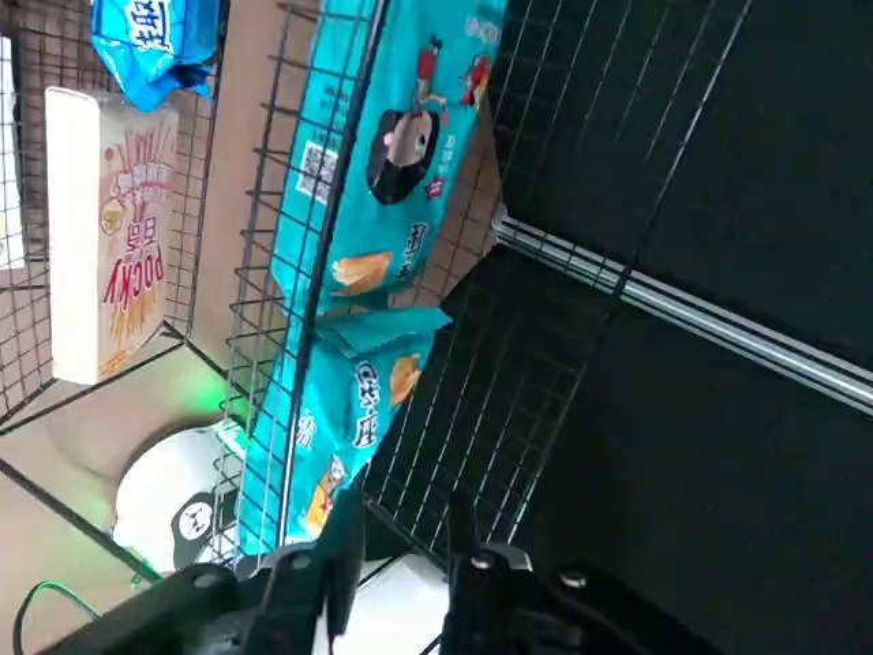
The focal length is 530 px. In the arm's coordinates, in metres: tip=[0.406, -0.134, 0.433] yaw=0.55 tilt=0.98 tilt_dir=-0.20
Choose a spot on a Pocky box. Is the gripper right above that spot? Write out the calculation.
Pocky box: pixel (109, 231)
Spot straight below the gripper: (98, 246)
Error right in the image ≈ 0.009 m
Error up in the image ≈ 0.003 m
Image right, in the arm's axes = (cos(yaw), sin(yaw)) = (cos(0.55), sin(0.55)) = (0.853, 0.523)
Image up, in the arm's axes = (-sin(yaw), cos(yaw)) = (-0.523, 0.853)
Move = error right * image right + error up * image up = 0.009 * (0.853, 0.523) + 0.003 * (-0.523, 0.853) = (0.006, 0.007) m
Target = tip + move = (0.406, -0.134) + (0.006, 0.007) = (0.412, -0.127) m
Length of the move = sqrt(0.006^2 + 0.007^2) = 0.009 m
Lined up (within 0.02 m)? 0.009 < 0.02, so yes
